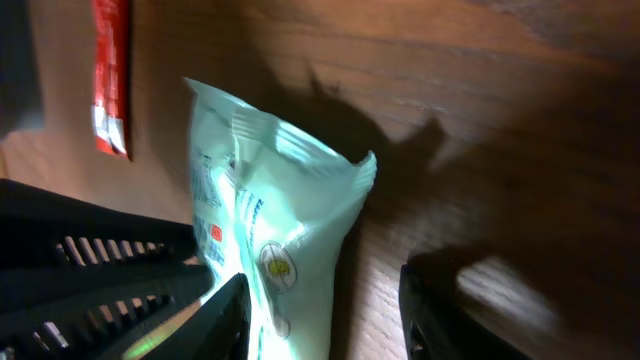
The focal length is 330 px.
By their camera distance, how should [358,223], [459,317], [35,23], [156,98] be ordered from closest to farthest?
[459,317]
[358,223]
[156,98]
[35,23]

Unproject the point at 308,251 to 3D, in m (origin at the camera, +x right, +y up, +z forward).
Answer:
(-0.002, -0.019, 0.083)

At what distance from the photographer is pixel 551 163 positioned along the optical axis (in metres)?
0.068

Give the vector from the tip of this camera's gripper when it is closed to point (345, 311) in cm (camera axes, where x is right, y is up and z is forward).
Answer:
(1.0, -1.2, 2.0)

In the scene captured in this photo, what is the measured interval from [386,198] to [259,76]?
64 mm

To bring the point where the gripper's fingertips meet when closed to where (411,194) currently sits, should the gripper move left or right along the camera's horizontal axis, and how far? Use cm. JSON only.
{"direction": "right", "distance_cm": 2.6}

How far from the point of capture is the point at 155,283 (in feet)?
0.368

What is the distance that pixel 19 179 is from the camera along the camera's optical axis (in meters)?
0.556

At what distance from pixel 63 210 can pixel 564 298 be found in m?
0.158

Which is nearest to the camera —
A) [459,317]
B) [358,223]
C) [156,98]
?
[459,317]

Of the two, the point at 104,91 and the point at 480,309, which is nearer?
the point at 480,309

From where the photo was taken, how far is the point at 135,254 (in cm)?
13.6

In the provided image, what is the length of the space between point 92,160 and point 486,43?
304mm

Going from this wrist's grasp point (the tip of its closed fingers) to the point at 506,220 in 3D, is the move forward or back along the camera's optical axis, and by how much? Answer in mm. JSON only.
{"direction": "back", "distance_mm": 19}

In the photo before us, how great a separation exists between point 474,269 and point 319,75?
0.071 meters

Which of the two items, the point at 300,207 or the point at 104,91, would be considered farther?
the point at 104,91

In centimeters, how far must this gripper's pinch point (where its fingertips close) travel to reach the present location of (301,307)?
0.7

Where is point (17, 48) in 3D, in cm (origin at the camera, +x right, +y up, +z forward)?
(-29.7, 12.9, 32.0)

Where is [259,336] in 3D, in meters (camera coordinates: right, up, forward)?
(-0.019, -0.051, 0.104)

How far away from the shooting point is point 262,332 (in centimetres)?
10.2

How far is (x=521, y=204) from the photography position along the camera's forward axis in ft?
0.238

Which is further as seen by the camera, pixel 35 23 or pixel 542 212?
pixel 35 23

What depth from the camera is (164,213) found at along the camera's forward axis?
0.647 feet

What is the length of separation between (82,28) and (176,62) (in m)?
0.131

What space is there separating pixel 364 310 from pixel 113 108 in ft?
0.601

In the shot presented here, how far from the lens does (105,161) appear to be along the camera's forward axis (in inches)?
9.83

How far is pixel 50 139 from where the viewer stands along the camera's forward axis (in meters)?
0.357
